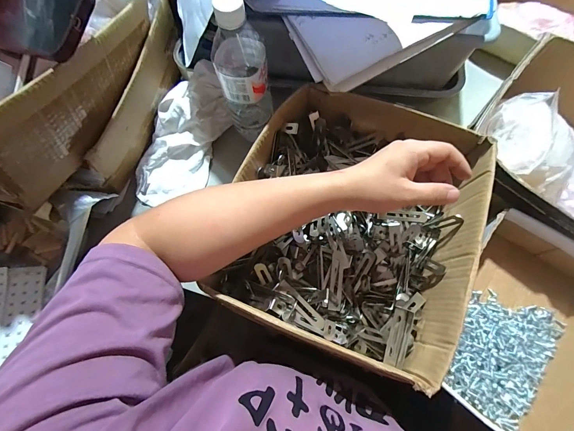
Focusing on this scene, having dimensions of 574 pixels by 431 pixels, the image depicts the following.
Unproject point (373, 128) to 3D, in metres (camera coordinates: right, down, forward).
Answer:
(0.126, -0.126, 0.427)

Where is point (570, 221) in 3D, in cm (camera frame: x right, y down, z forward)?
(33.5, 0.8, 34.9)

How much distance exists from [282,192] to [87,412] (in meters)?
0.21

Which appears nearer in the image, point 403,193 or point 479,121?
point 403,193

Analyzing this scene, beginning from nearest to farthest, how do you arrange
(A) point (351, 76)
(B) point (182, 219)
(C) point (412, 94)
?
(B) point (182, 219) < (A) point (351, 76) < (C) point (412, 94)

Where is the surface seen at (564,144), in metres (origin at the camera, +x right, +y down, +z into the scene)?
(0.364, -0.093, 0.387)

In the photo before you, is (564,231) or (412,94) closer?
(564,231)

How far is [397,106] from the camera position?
37.6 cm

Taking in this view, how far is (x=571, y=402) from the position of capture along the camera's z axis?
1.104 ft

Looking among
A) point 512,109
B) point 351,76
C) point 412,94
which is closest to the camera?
point 351,76

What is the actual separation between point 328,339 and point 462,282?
15.7 centimetres

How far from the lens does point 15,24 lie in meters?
0.37

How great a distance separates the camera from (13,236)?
1.287ft

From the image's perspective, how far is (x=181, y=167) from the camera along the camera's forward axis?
1.635 ft

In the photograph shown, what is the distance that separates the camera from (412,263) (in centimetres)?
40.2

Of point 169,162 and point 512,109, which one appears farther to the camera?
point 169,162

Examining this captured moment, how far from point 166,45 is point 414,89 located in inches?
16.16

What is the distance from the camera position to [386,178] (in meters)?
0.28

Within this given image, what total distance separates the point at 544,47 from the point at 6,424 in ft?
2.20

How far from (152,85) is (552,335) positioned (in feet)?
2.21

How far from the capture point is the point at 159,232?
27.0cm

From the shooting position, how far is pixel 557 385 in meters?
0.36

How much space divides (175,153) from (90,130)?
132 mm
